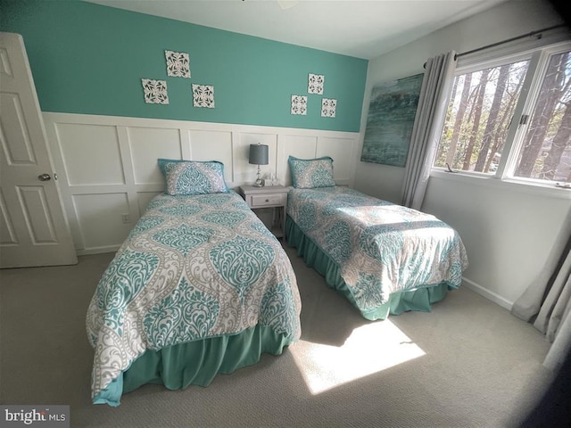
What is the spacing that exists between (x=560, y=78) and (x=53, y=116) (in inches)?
166

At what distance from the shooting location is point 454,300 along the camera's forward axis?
1.99 m

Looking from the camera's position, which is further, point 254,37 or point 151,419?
point 254,37

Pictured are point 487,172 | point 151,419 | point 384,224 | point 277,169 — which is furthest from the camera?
point 277,169

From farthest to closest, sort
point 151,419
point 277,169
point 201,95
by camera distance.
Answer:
point 277,169 > point 201,95 > point 151,419

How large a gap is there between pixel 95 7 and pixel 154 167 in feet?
4.75

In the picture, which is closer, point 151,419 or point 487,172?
point 151,419

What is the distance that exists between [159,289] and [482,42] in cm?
312

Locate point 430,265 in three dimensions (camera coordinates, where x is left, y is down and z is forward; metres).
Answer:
(-1.11, 0.39, 1.72)

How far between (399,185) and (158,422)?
9.91ft

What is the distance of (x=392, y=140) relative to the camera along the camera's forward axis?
2.85m

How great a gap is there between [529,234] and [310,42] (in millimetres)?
2876

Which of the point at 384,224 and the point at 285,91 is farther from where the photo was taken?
the point at 285,91

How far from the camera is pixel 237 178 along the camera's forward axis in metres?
2.93

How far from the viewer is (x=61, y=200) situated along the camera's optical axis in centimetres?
215

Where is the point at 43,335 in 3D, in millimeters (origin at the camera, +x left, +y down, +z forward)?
(1624, 816, 1501)

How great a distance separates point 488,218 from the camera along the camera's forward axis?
2021 millimetres

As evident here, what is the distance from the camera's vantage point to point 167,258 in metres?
1.13

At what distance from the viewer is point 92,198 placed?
2418 millimetres

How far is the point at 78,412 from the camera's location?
1091mm

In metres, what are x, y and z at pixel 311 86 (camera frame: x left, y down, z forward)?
(-0.34, -1.68, 2.93)

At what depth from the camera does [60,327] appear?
1.57 meters

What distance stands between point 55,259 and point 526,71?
4.56 m
